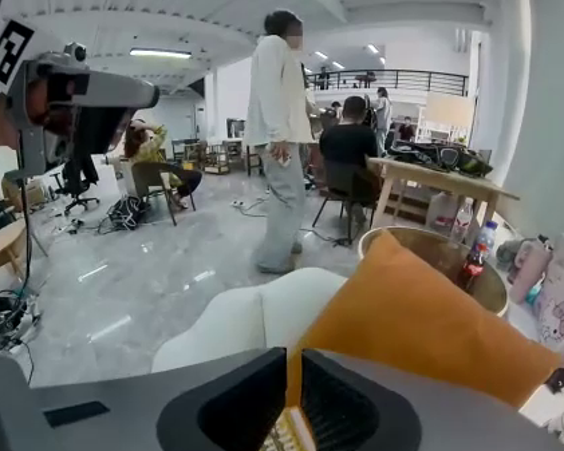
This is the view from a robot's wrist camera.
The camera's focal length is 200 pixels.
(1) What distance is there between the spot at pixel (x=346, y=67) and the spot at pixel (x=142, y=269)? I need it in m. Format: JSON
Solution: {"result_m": 6.13}
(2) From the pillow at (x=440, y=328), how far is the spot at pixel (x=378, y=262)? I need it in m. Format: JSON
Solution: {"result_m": 0.14}
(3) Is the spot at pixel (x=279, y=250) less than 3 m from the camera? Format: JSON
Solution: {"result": true}
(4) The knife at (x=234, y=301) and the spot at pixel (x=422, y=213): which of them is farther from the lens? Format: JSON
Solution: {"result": null}
